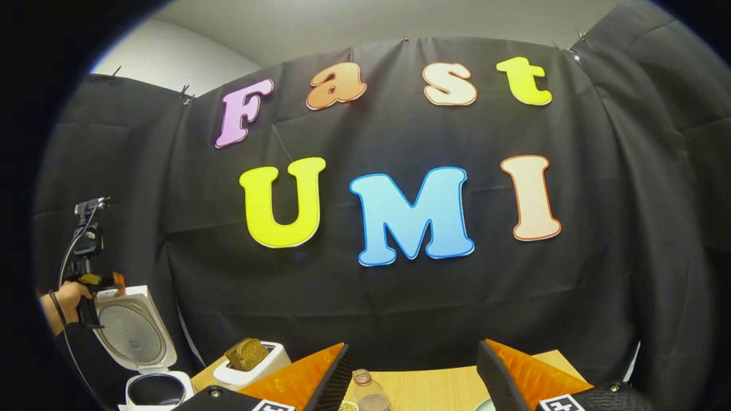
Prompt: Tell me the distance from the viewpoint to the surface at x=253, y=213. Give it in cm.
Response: 82.5 cm

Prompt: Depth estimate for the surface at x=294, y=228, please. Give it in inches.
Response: 31.2 in

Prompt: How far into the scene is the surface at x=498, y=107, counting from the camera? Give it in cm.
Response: 76.2 cm

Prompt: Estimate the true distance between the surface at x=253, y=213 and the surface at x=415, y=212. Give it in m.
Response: 0.538 m

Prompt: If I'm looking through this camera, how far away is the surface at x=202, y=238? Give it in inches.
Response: 33.4 in

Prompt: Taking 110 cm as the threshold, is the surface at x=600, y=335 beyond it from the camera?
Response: No

